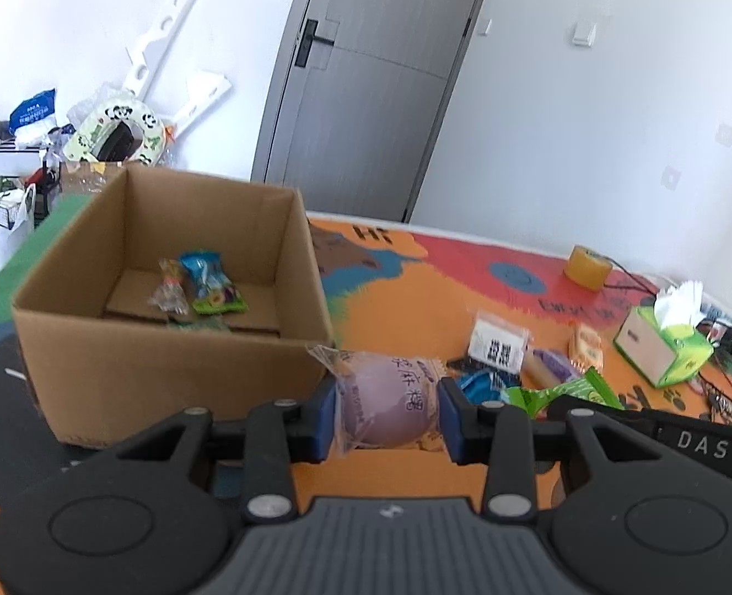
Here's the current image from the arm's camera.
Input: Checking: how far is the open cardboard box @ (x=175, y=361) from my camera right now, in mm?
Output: Its depth is about 158 mm.
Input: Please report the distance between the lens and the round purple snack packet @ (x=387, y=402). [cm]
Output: Estimated at 14.0 cm.
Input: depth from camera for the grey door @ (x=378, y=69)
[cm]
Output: Depth: 172.3 cm.
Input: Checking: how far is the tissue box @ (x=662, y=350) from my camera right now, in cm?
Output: I'd say 39.4 cm.
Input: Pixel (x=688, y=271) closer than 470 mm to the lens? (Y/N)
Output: N
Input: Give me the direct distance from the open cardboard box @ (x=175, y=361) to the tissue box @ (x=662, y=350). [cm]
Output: It's about 49.4 cm.
